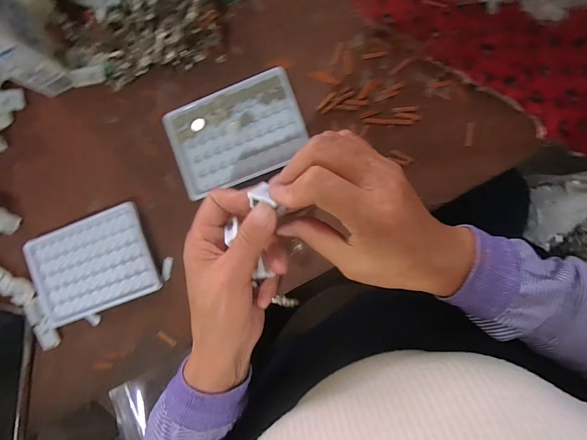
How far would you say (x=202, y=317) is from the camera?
0.256 metres

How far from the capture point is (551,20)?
0.304 meters

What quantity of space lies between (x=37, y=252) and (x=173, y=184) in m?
0.166

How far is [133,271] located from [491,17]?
0.423 metres

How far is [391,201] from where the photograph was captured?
20.4 cm

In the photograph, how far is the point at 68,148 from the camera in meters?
0.385

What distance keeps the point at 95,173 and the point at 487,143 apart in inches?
15.99

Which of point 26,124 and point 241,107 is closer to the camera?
point 241,107

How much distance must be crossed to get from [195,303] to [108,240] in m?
0.160

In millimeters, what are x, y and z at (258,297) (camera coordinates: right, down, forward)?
(-28, 63, 275)

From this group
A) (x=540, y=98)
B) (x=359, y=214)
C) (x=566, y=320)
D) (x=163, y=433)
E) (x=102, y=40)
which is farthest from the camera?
(x=102, y=40)

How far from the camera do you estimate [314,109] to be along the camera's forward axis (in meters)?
0.339

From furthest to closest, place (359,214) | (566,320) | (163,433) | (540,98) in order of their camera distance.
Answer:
(540,98) → (163,433) → (566,320) → (359,214)

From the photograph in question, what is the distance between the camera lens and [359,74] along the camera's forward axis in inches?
13.08

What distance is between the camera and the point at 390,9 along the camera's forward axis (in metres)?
0.320

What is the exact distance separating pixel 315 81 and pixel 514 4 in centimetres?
18.9

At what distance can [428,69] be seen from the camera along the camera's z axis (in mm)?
319

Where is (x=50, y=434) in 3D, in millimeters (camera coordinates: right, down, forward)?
(-726, 640, 1019)

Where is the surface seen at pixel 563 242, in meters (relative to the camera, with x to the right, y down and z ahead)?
(0.612, 0.051, 0.773)

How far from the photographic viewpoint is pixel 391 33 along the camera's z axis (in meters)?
0.322

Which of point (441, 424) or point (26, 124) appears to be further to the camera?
point (26, 124)

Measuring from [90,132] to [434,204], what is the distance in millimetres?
375

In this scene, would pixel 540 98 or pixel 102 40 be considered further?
pixel 102 40
